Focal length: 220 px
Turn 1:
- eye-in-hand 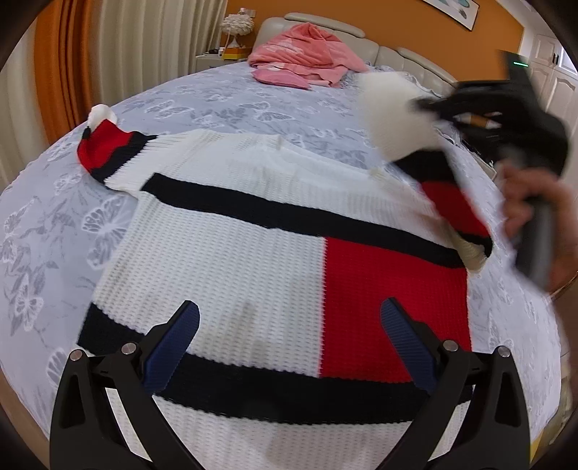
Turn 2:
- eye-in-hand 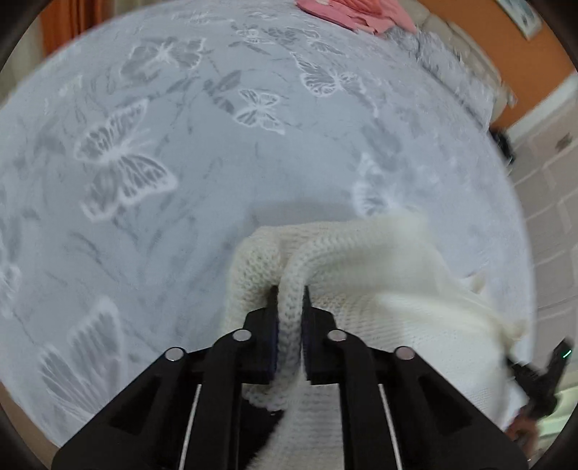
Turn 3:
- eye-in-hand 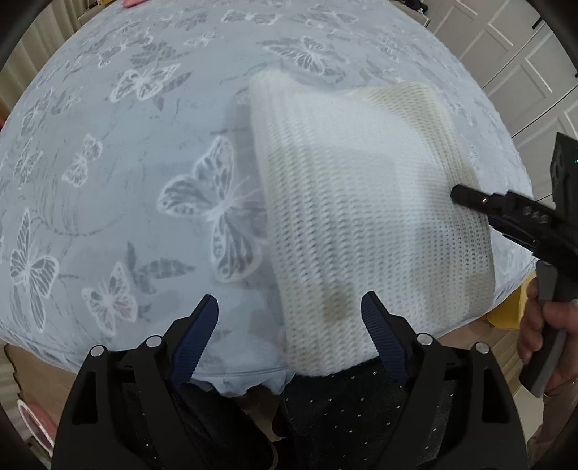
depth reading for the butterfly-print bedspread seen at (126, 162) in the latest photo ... 18.7 cm
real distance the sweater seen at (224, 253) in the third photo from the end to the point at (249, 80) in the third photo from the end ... 83.0 cm
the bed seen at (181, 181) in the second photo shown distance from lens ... 14.5 cm
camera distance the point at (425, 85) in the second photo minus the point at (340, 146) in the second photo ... 35.6 cm
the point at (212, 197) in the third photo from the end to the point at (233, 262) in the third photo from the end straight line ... 9.8 cm
